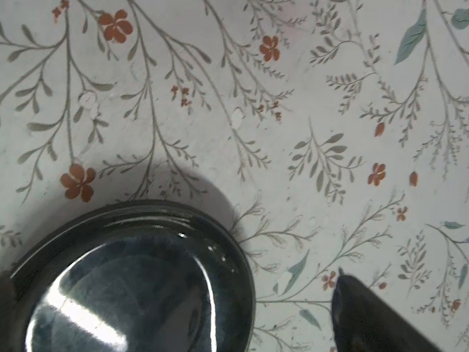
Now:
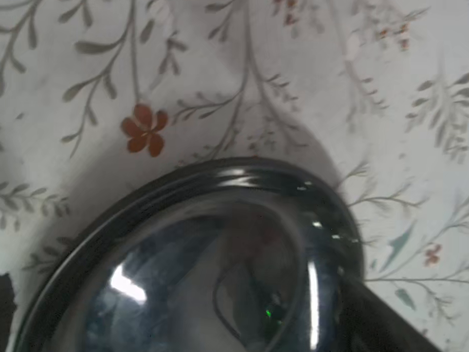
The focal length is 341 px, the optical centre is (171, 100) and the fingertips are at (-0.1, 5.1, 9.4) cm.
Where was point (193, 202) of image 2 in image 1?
[113, 235]
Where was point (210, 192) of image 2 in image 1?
[125, 228]
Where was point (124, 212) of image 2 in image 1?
[53, 241]
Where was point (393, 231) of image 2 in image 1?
[290, 260]
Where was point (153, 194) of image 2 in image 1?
[81, 229]
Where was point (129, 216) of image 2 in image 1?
[58, 245]
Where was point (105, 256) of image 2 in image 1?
[39, 278]
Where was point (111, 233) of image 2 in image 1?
[43, 258]
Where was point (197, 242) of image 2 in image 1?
[116, 267]
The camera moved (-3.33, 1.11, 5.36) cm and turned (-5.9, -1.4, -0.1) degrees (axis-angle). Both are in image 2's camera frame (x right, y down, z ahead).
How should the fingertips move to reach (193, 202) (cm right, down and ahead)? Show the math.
In image 1: (113, 235)
Lens distortion: small
With the camera's turn undone = (113, 235) rotated by (5.9, 1.4, 0.1) degrees = (123, 195)
Shift in x = 123 - 193 = -70 px
Pixels from centre = 123 - 171 = -48 px
Depth = (focal length * move right - pixels from centre * move ahead) / shift = (341 * (-3.33) - (-48) * 5.36) / (-70) = (-1135.53 - (-257.28)) / (-70) = -878.25 / (-70) = 12.5 cm
Right of the camera ≈ 0.8 cm
Down from the camera ≈ 3.6 cm
From the fingertips = (right, down, depth) - fingertips = (0.8, 3.6, 12.5) - (-0.1, 5.1, 9.4) = (0.9, -1.5, 3.1) cm
Between the fingers? no
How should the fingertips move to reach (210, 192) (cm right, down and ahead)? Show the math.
In image 1: (125, 228)
Lens distortion: small
With the camera's turn undone = (125, 228) rotated by (5.9, 1.4, 0.1) degrees = (135, 189)
Shift in x = 135 - 210 = -75 px
Pixels from centre = 135 - 171 = -36 px
Depth = (focal length * move right - pixels from centre * move ahead) / shift = (341 * (-3.33) - (-36) * 5.36) / (-75) = (-1135.53 - (-192.96)) / (-75) = -942.57 / (-75) = 12.6 cm
Right of the camera ≈ 1.5 cm
Down from the camera ≈ 3.2 cm
From the fingertips = (right, down, depth) - fingertips = (1.5, 3.2, 12.6) - (-0.1, 5.1, 9.4) = (1.6, -1.9, 3.2) cm
Between the fingers? no
